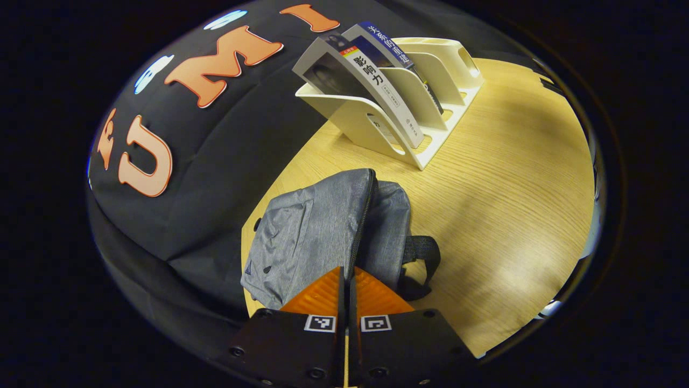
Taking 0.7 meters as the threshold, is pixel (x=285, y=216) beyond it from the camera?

nope

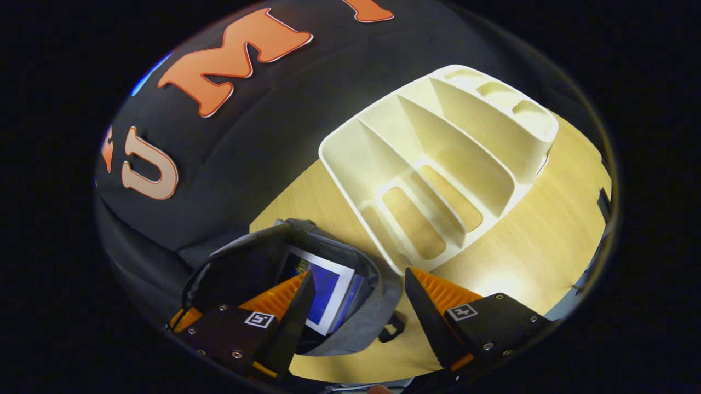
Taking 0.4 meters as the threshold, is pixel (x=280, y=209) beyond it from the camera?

yep

